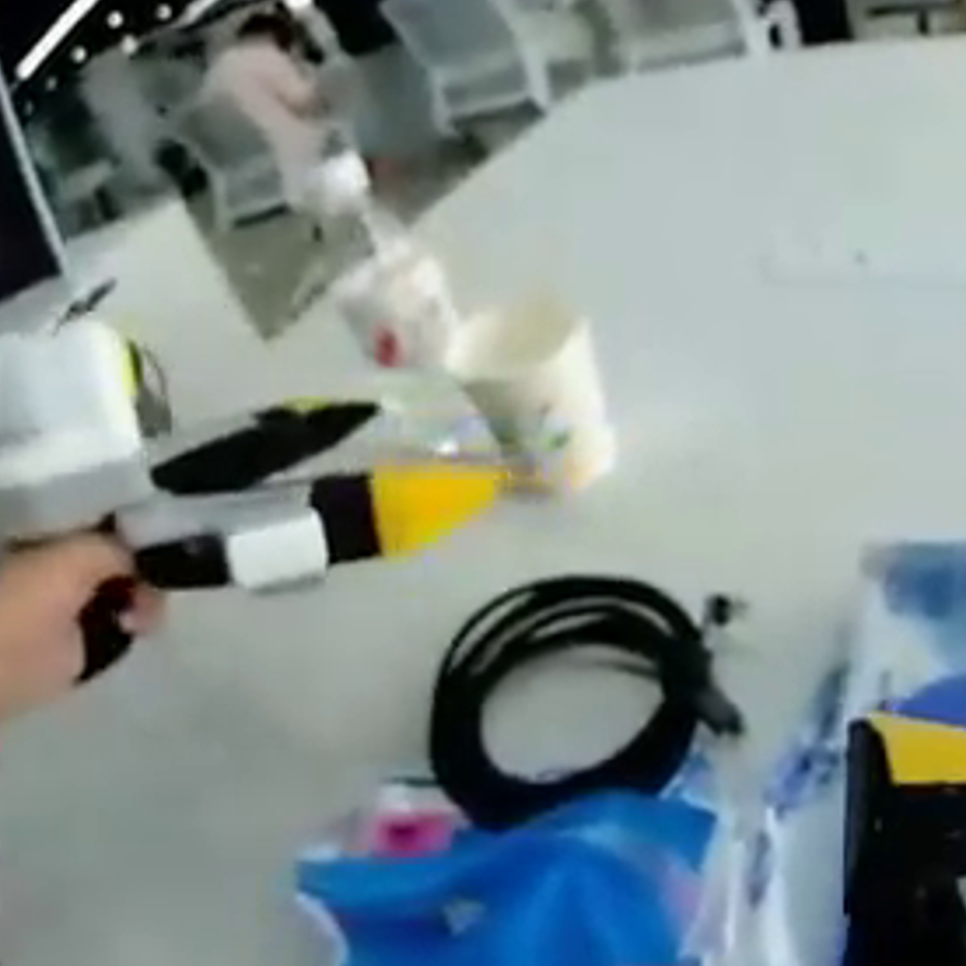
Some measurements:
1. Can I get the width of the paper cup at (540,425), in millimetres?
Somewhere near 55 millimetres.
